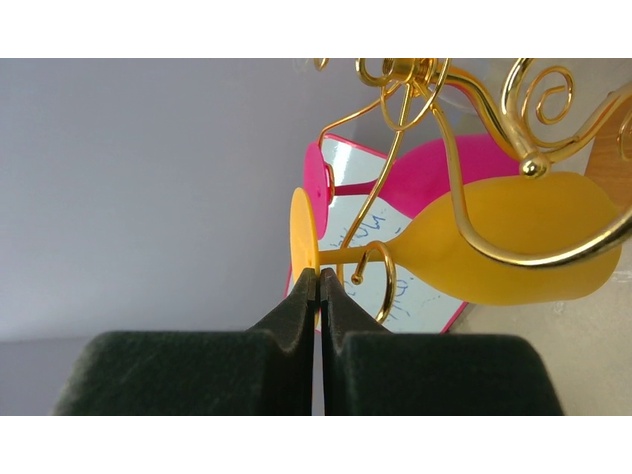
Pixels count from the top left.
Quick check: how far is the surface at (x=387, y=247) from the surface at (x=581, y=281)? 97 millimeters.
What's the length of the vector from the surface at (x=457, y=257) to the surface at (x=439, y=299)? 397 millimeters.
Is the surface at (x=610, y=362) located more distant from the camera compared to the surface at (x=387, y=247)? Yes.
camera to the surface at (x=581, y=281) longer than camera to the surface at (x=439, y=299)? No.
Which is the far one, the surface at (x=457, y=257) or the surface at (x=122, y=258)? The surface at (x=122, y=258).
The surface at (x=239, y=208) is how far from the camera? 606 millimeters.
